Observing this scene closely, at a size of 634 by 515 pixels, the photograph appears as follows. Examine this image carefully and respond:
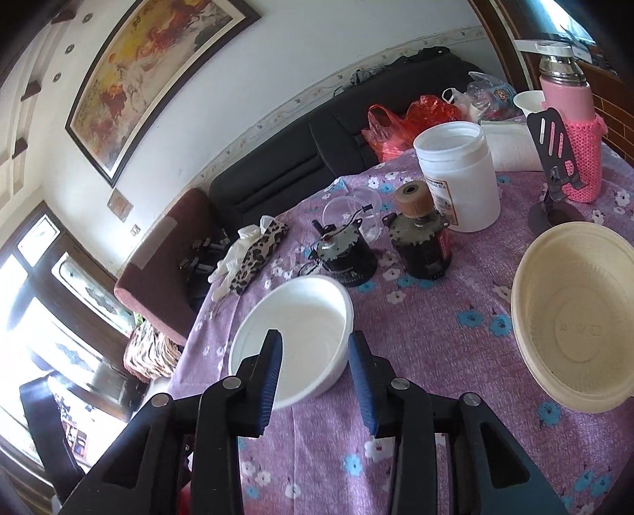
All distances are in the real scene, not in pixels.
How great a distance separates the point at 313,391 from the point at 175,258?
1392mm

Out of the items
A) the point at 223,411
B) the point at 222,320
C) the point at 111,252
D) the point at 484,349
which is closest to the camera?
the point at 223,411

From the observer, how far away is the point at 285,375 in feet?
0.867

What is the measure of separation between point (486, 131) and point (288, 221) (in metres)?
0.438

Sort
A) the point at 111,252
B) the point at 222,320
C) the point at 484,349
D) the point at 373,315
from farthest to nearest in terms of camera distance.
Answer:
1. the point at 111,252
2. the point at 222,320
3. the point at 373,315
4. the point at 484,349

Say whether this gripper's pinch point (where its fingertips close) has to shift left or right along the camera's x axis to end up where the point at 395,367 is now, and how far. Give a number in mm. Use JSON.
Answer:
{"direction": "right", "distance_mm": 72}

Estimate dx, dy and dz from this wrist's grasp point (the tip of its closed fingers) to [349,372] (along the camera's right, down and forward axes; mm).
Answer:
(34, 60, 92)

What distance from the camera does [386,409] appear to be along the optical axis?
0.069 meters

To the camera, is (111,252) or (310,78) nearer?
(310,78)

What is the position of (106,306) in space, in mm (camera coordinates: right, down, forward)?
(-2642, 428, 2264)

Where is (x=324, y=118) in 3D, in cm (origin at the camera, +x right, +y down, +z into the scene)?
(6.0, -81.7, 109.6)

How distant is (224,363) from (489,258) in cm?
37.8

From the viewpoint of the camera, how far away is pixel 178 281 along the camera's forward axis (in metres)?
1.272

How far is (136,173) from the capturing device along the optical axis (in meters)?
1.548

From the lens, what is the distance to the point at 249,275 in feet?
1.474

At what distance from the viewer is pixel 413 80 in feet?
2.772

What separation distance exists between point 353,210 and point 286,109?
1348 millimetres

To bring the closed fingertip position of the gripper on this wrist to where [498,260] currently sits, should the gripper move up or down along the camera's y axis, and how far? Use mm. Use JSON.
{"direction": "up", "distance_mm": 50}

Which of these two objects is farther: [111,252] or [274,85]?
[111,252]

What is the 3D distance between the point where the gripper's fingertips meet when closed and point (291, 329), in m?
0.166

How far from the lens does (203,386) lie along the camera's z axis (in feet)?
1.083

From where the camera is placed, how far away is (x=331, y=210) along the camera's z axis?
301 millimetres

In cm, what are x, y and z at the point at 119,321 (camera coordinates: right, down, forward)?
(-251.1, 61.9, 237.8)

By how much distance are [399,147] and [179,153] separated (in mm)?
1540

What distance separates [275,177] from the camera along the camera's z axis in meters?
1.325

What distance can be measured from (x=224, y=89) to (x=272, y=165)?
0.655 metres

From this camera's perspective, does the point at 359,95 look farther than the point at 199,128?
No
